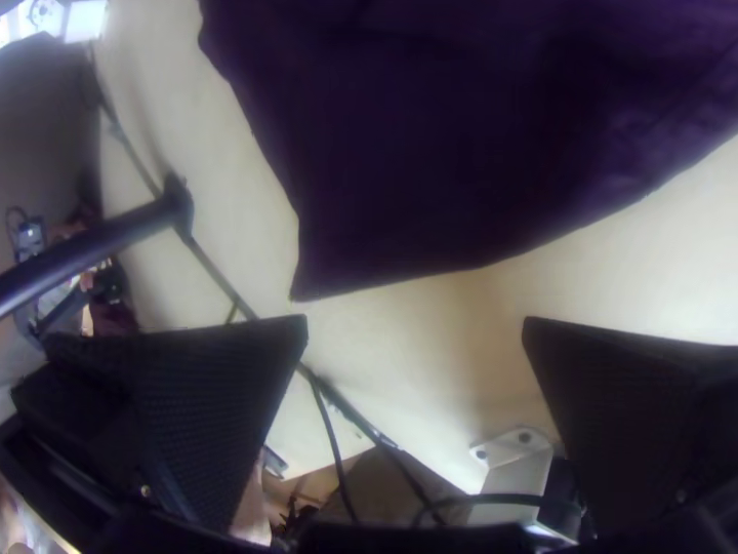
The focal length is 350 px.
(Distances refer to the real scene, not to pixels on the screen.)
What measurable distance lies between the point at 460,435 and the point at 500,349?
0.275 feet

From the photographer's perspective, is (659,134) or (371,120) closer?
(659,134)

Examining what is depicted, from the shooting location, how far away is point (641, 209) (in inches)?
3.98

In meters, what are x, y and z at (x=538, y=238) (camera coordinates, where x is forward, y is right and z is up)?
(0.126, 0.066, 0.014)

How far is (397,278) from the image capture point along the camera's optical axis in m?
0.175

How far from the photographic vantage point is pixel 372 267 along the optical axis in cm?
17.5

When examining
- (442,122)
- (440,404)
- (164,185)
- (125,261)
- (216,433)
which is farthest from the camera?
(125,261)

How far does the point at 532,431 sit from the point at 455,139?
16.8cm

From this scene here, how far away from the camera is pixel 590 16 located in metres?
0.077

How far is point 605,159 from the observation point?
9.2cm

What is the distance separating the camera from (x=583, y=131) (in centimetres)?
9.4

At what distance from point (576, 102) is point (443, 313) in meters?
0.115

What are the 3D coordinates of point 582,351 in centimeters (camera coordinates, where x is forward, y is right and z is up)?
(7.0, 4.9, -1.9)

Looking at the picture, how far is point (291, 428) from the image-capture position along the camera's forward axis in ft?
1.157

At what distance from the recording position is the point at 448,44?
0.358 feet

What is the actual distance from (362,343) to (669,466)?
186mm

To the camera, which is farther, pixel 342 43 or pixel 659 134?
pixel 342 43

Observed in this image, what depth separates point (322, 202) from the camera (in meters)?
0.173

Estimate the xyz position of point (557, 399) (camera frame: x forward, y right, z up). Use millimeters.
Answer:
(82, 50, -35)

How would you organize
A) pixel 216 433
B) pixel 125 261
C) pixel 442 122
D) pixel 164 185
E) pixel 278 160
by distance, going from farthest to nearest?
pixel 125 261 > pixel 164 185 > pixel 278 160 > pixel 442 122 > pixel 216 433

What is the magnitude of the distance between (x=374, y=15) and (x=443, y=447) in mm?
260

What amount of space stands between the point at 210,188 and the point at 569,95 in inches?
9.13

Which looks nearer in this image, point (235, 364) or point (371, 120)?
point (235, 364)
